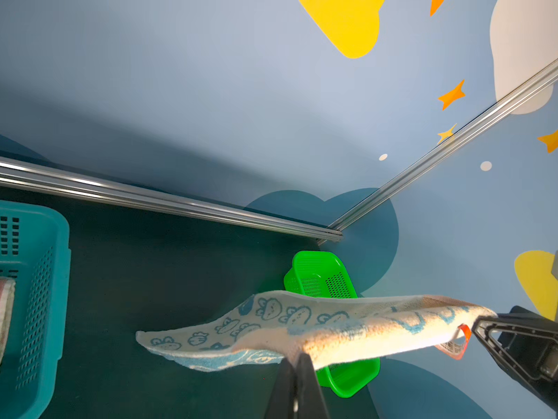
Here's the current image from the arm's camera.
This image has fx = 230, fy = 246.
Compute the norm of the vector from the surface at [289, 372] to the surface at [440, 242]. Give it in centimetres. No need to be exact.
73

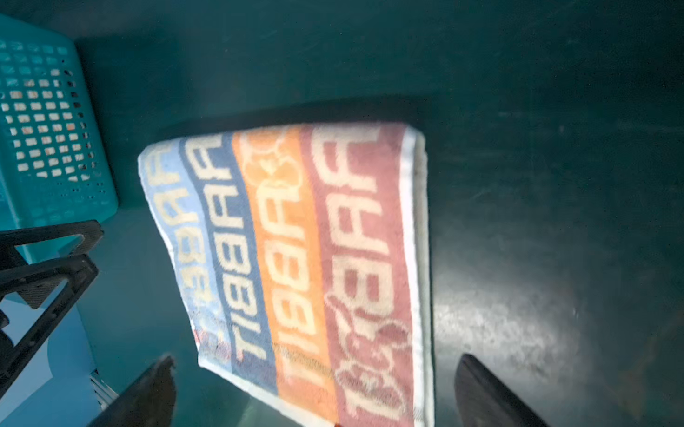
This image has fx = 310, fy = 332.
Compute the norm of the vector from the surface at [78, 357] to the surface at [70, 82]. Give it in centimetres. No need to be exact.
63

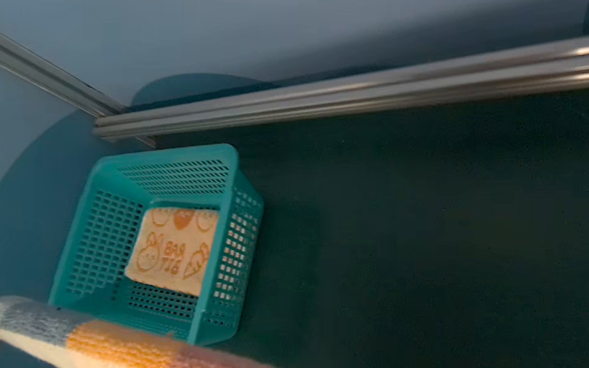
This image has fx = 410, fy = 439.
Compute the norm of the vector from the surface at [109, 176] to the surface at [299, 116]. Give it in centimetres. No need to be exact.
35

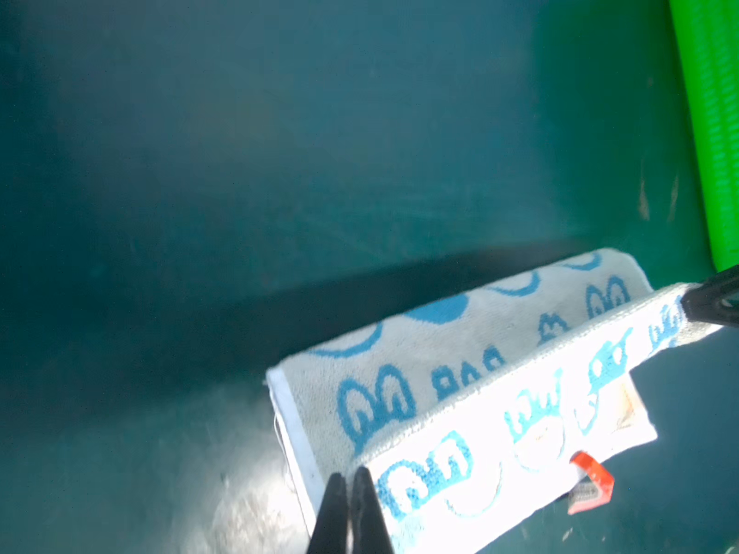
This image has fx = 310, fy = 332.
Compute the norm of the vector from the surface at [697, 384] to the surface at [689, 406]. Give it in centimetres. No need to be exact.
2

